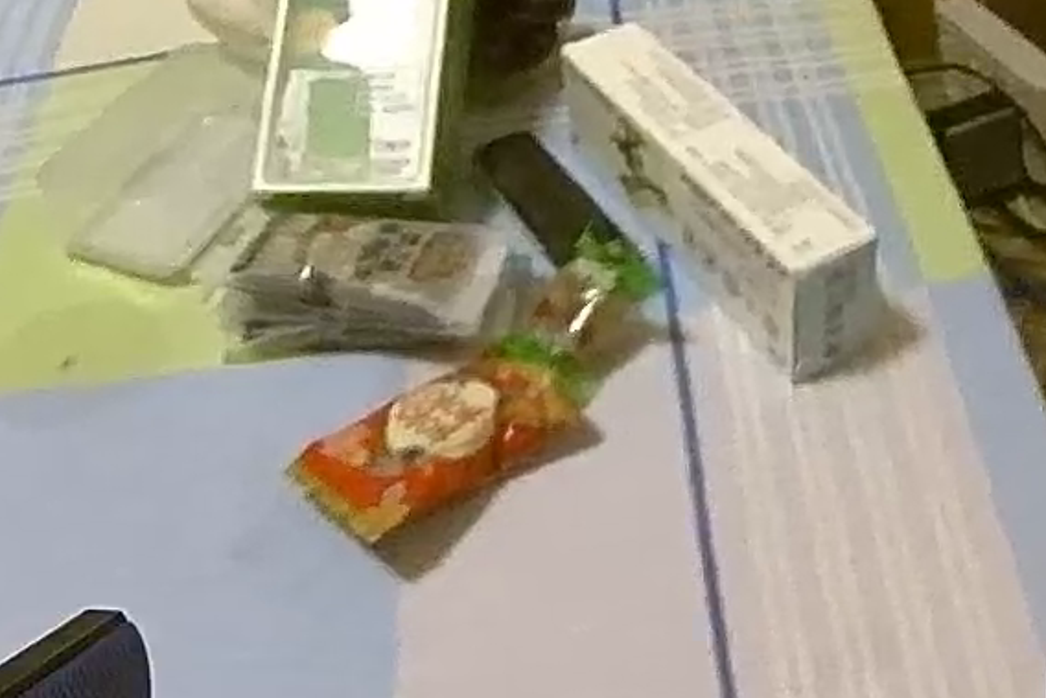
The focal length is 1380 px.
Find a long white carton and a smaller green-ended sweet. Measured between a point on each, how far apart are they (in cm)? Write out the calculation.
Long white carton: pixel (720, 174), depth ≈ 36.7 cm
Smaller green-ended sweet: pixel (588, 293), depth ≈ 37.5 cm
Gap across the image ≈ 4.8 cm
Depth gap = 37.5 - 36.7 = 0.8 cm
Total distance = √(gap across the image² + depth gap²) = √(4.8² + 0.8²) = 4.9 cm
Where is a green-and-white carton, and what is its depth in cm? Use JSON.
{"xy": [361, 45], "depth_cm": 41.0}
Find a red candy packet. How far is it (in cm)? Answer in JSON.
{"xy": [444, 444], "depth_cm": 33.4}
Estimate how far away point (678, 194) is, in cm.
38.1
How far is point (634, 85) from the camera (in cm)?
40.1
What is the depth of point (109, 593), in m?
0.33
